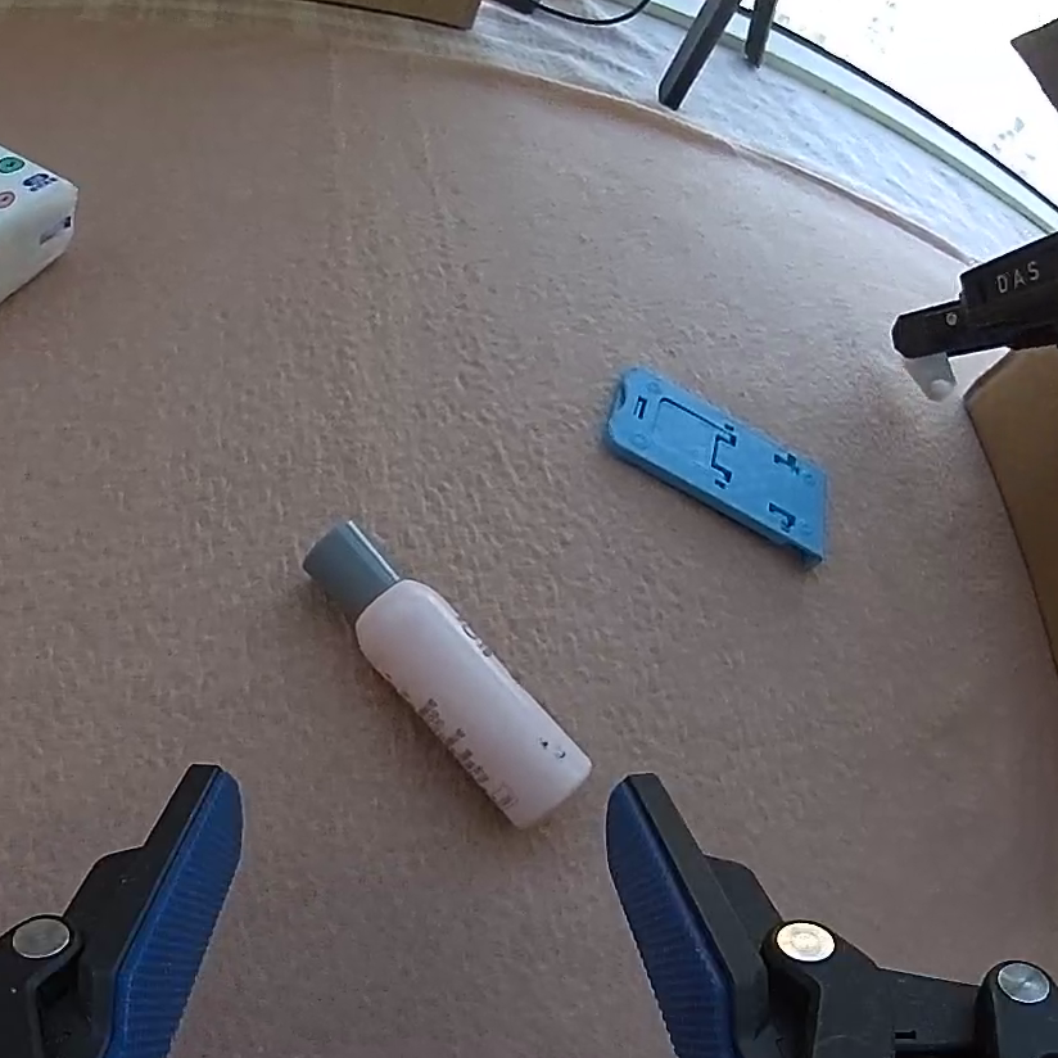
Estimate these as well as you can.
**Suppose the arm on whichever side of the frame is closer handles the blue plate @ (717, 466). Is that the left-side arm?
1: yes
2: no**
2: no

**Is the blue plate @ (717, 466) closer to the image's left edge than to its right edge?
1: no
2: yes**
1: no

